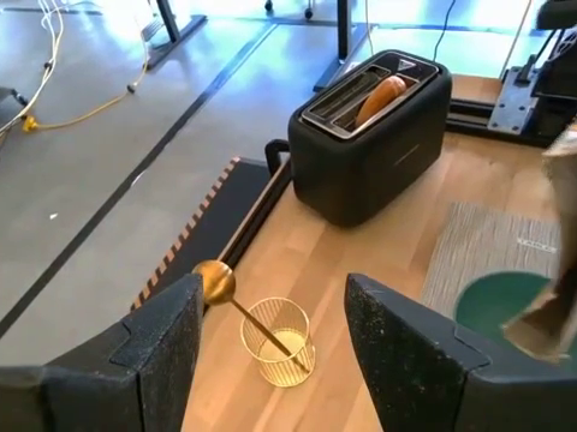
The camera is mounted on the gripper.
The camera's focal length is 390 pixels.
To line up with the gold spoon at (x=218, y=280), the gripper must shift left.
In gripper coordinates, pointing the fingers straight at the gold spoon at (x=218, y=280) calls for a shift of 1 inch to the left and 6 inches down.
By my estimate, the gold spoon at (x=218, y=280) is 18 inches from the camera.
